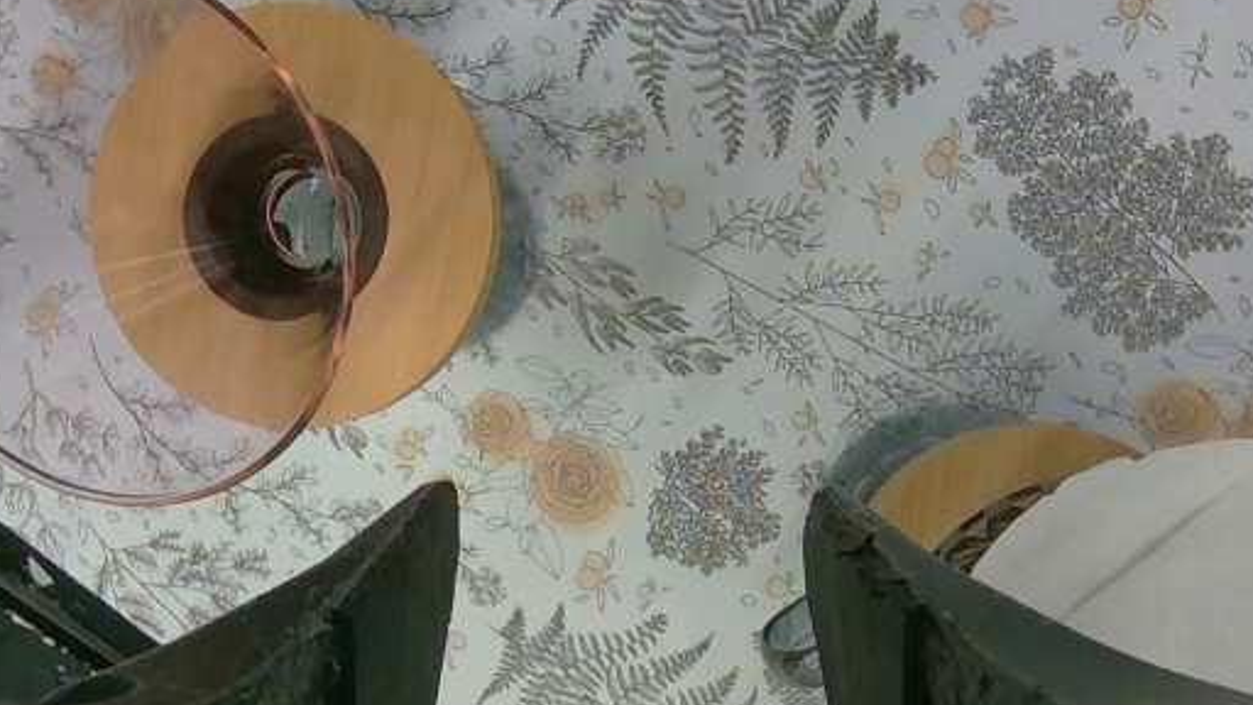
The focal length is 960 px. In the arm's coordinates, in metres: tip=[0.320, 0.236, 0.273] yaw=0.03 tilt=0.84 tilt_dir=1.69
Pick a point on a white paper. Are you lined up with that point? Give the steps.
White paper: pixel (1188, 556)
Going straight down, the gripper lands at: (690, 409)
Error right in the picture: about 0.124 m
Error up in the picture: about -0.025 m
Picture right, in the arm's axes = (cos(yaw), sin(yaw)) = (cos(0.03), sin(0.03)) = (1.000, 0.030)
Picture up, in the arm's axes = (-sin(yaw), cos(yaw)) = (-0.030, 1.000)
Move = error right * picture right + error up * picture up = 0.124 * (1.000, 0.030) + (-0.025) * (-0.030, 1.000) = (0.125, -0.021) m
New position = tip + move = (0.320, 0.236) + (0.125, -0.021) = (0.445, 0.215) m
Distance to move = sqrt(0.125^2 + (-0.021)^2) = 0.127 m
Lined up (within 0.02 m)? 0.127 >= 0.02, so no
